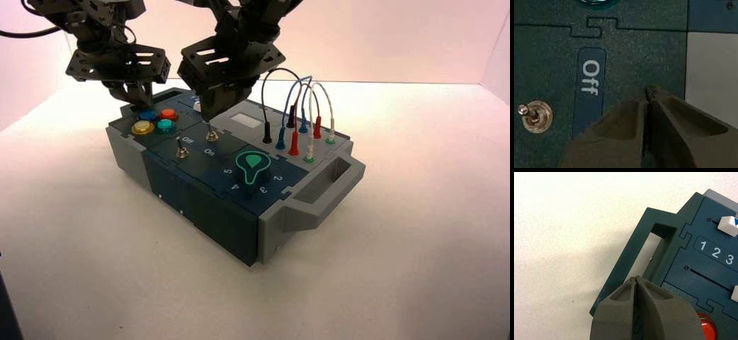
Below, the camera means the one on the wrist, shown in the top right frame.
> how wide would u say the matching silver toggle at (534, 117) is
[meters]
The breadth of the matching silver toggle at (534, 117) is about 0.015 m.
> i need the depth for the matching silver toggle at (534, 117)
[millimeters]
Measured from the camera, the matching silver toggle at (534, 117) is 168 mm away.
